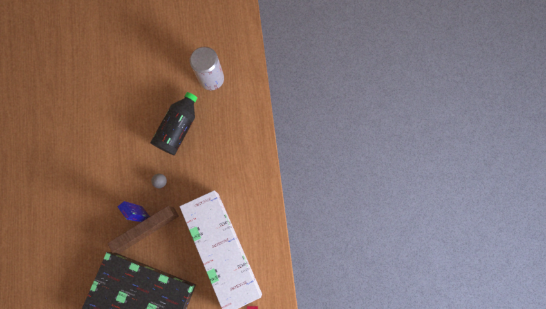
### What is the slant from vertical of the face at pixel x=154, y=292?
90°

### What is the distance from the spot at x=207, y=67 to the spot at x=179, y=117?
14 centimeters

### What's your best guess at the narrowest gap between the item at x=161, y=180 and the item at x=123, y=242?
5 centimeters

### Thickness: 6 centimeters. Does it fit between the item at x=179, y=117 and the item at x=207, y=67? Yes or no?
no

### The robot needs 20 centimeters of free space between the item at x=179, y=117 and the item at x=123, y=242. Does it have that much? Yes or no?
no

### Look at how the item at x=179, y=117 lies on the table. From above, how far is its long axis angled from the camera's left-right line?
64°

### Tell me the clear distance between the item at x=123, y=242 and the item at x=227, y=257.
2 centimeters

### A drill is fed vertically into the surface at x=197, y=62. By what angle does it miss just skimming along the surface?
90°

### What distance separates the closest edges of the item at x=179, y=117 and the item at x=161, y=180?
5 centimeters

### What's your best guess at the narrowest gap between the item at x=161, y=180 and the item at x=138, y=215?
6 centimeters

